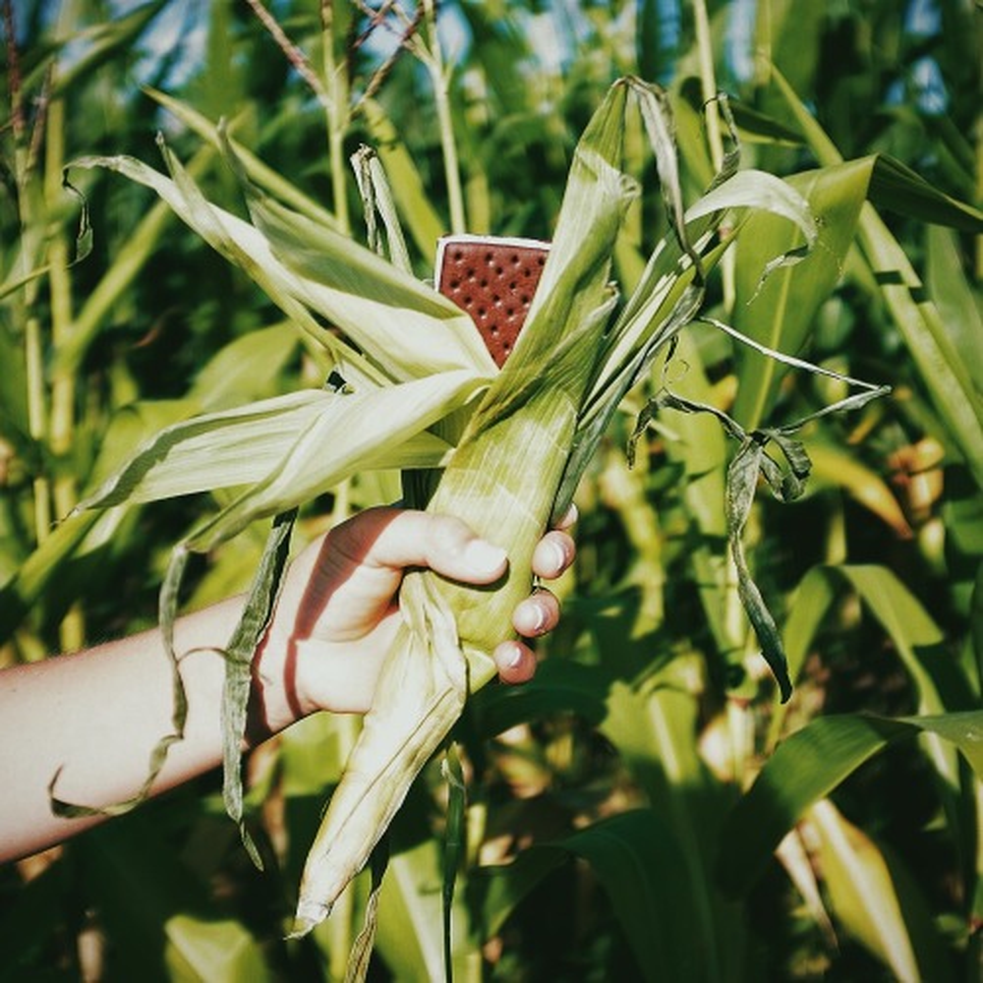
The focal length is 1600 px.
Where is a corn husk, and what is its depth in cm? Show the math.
Position in the image: (443, 421)
Edge pixels: (295, 928), (632, 79)
Apparent size = sqrt((632 - 295)**2 + (928 - 79)**2) = 913 px
True size ~ 32.0 cm
Distance from the camera = focal length * true size / apparent size = 1600 * 32.0 / 913 = 56.1 cm
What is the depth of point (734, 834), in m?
0.83
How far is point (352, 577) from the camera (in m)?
0.66
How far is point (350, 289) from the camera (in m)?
0.55
